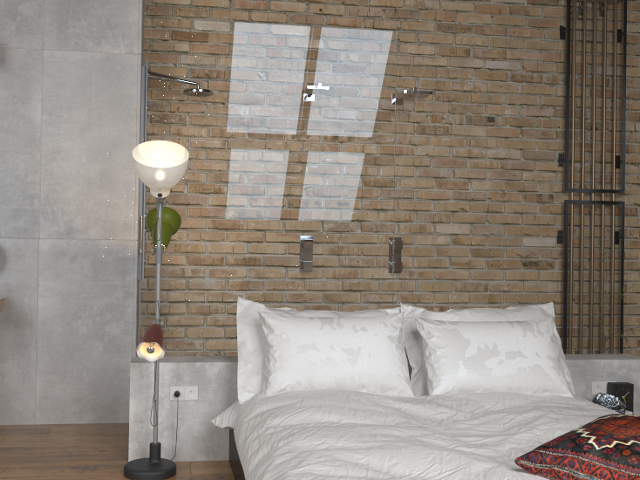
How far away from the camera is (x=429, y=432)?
298cm

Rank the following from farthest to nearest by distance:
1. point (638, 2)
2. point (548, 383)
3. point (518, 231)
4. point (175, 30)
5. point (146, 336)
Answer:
point (638, 2)
point (518, 231)
point (175, 30)
point (548, 383)
point (146, 336)

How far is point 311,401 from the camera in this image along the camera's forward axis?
3.35 meters

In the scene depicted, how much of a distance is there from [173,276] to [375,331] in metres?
1.12

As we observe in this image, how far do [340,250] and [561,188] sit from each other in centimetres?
134

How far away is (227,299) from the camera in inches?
162

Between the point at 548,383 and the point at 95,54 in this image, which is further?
the point at 95,54

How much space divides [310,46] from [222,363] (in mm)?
1760

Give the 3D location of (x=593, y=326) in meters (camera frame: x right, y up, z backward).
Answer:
(1.57, -0.50, -4.54)

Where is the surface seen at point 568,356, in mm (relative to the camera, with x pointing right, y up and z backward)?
(1385, -651, -4419)

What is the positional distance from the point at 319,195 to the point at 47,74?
1.81 m

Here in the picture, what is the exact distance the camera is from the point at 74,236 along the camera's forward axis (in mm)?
4558

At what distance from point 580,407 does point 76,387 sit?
9.24ft

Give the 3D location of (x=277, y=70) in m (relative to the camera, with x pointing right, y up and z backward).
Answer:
(-0.23, 0.92, -4.17)

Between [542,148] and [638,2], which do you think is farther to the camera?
[638,2]

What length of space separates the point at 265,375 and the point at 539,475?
1.49m

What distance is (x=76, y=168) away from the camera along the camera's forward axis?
4.56 m

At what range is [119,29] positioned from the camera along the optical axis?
181 inches

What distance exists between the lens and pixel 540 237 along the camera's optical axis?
176 inches

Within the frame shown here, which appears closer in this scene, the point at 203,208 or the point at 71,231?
the point at 203,208

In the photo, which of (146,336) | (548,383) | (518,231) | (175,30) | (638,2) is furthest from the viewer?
(638,2)

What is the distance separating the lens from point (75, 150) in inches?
180

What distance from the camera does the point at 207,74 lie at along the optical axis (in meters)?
4.09
